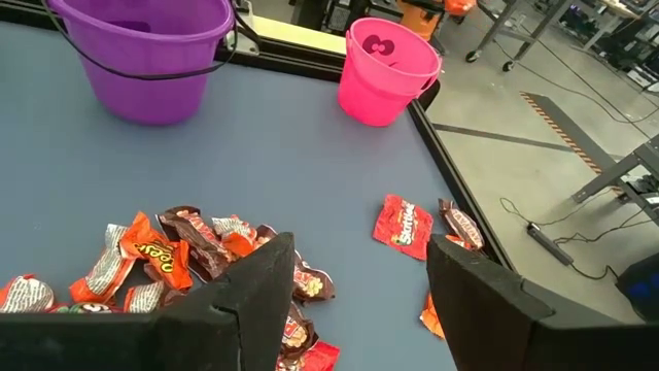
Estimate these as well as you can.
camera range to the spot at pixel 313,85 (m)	0.568
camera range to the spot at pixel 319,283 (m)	0.316
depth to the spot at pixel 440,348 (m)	0.338
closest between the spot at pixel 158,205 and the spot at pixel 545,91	spot at pixel 158,205
